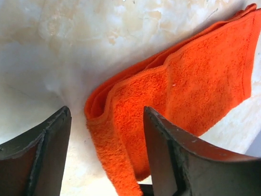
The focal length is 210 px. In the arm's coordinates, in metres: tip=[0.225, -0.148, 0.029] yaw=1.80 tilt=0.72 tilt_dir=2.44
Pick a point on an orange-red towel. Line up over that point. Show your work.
Orange-red towel: at (196, 80)
Where the gripper would land: (104, 109)
Gap right in the picture: about 0.119 m
Gap up in the picture: about -0.008 m (as if seen from straight overhead; perspective puts the point's pixel above the landing spot)
Picture right, in the arm's axes = (cos(yaw), sin(yaw)) = (cos(1.80), sin(1.80)) = (-0.227, 0.974)
Picture up, in the arm's axes = (-sin(yaw), cos(yaw)) = (-0.974, -0.227)
Move = gap right * picture right + gap up * picture up = 0.119 * (-0.227, 0.974) + (-0.008) * (-0.974, -0.227) = (-0.019, 0.118) m
New position = tip + move = (0.225, -0.148) + (-0.019, 0.118) = (0.206, -0.030) m
Distance to move = sqrt((-0.019)^2 + 0.118^2) = 0.120 m
Lined up to begin with (within 0.02 m)? 0.120 >= 0.02, so no
